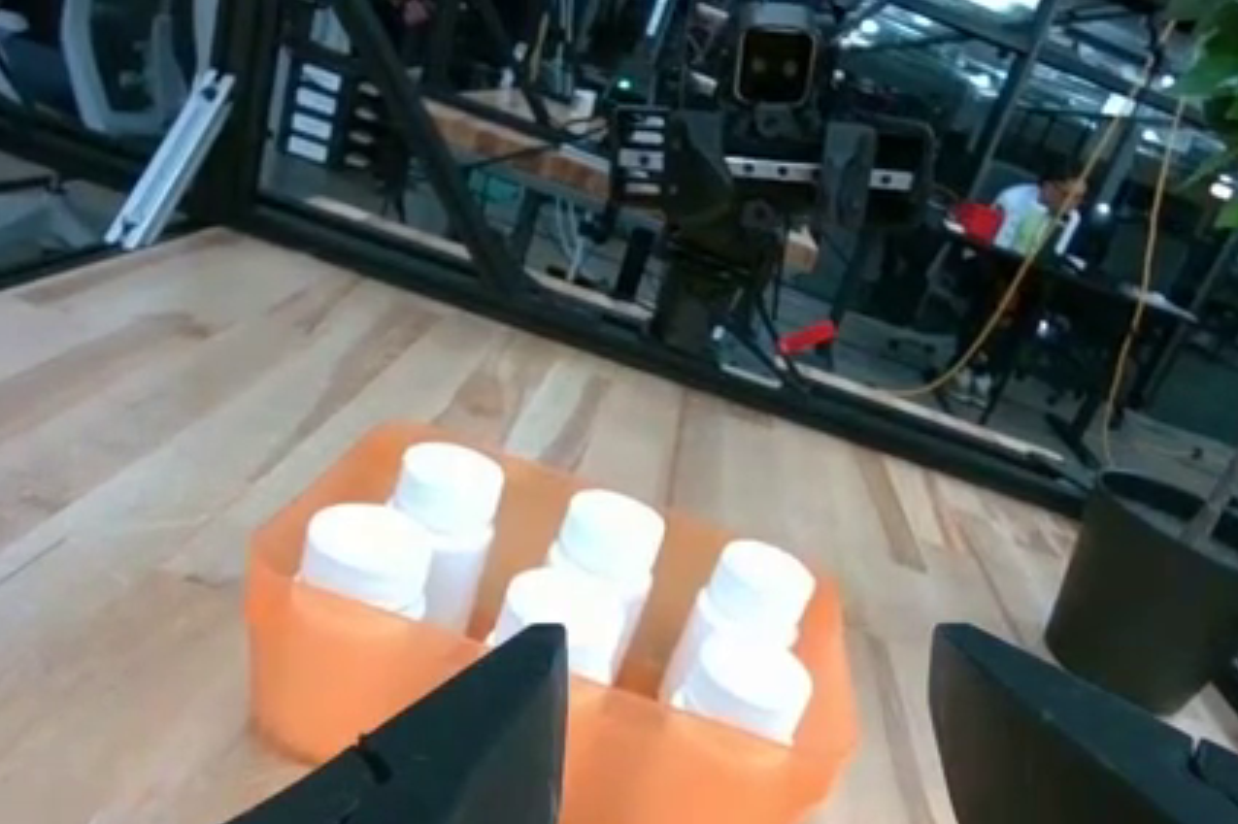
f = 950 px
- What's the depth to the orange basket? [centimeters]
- approximately 27.2 cm
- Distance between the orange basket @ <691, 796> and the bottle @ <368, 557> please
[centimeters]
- approximately 11.3 cm
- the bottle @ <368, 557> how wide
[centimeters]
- approximately 3.4 cm
